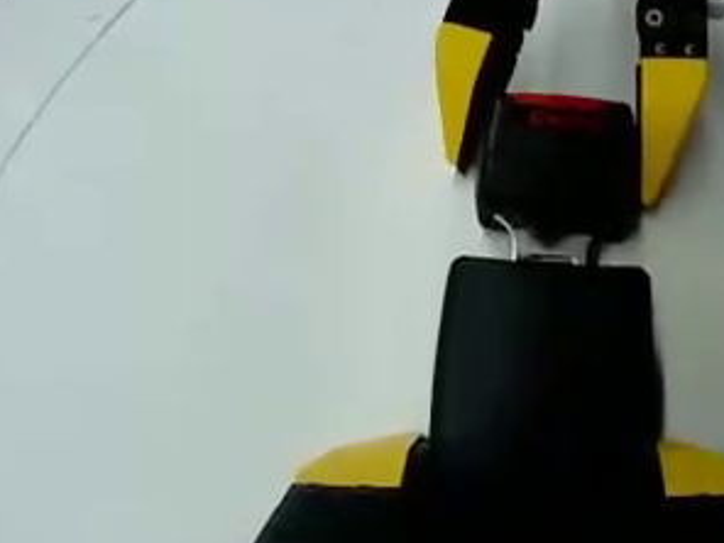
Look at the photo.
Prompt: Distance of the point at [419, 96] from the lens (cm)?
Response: 20.6

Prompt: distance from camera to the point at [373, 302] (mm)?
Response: 163

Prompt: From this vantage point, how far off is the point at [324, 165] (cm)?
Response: 19.9

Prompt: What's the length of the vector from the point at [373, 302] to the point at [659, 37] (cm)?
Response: 12.0

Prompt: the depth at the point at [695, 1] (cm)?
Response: 11.4

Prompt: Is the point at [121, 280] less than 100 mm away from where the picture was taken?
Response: No

